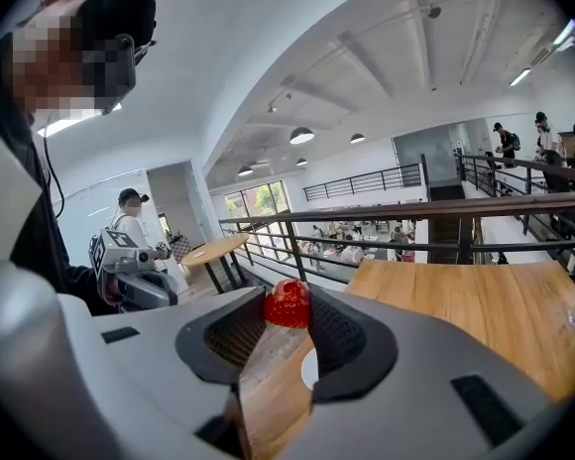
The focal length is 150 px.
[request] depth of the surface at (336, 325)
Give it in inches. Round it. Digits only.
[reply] 3
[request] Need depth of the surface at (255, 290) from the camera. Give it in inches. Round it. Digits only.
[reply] 4
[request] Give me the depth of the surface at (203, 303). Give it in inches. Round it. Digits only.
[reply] 3
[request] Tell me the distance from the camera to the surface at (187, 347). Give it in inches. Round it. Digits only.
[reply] 2
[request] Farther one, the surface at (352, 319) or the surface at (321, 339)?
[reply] surface at (321, 339)
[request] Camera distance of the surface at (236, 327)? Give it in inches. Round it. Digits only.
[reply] 3
